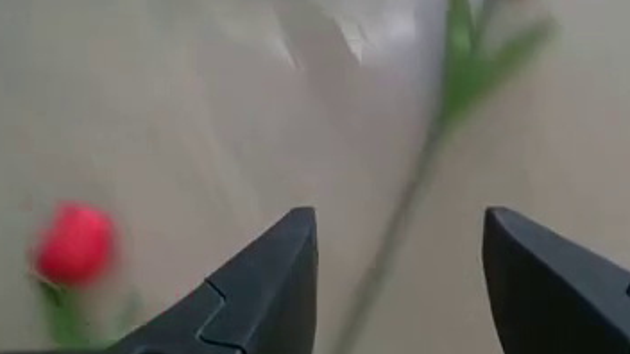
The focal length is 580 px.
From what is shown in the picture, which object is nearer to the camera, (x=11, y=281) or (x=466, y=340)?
(x=466, y=340)

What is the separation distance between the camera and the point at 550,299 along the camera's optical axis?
0.250 feet

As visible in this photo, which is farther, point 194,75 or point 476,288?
point 194,75

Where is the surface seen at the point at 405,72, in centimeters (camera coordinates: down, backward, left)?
(-6.5, -35.5, -5.7)

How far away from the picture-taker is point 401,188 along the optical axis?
34.4 cm

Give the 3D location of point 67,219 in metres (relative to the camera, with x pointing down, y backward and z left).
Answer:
(0.023, -0.343, 0.140)

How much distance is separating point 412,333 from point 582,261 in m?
0.26

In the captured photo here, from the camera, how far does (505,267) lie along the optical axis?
0.299ft

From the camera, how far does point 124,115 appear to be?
37.3cm

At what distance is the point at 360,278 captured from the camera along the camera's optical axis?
338 millimetres

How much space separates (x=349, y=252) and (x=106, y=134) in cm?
17.0

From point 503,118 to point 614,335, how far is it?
0.30 m

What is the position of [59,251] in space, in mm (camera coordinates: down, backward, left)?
(40, -334, 140)

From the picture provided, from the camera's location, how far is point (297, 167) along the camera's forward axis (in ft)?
1.16

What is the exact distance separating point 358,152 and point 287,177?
46 millimetres

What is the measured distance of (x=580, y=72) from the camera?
1.121 feet

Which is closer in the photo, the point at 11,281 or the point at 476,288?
the point at 476,288

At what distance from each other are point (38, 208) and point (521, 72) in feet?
1.01

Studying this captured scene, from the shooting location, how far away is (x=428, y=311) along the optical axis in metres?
0.33

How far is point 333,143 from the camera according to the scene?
1.158ft
